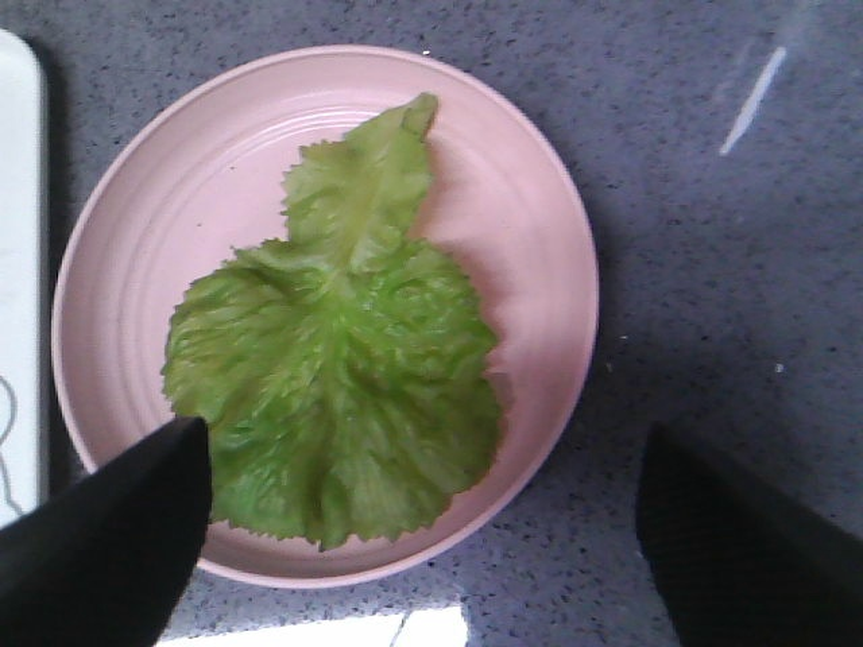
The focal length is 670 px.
What vertical offset, in the gripper frame, lies between the pink plate at column 190, row 192 and the gripper's approach axis (cm)? Return JSON. Positive means down.
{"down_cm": -1.4}
By how much should the gripper move forward to bring its tips level with the pink plate at column 190, row 192 (cm)? Return JSON.
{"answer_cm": 17.4}
Should the hand be moved left or right to match up with the pink plate at column 190, row 192? Return JSON.
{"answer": "left"}
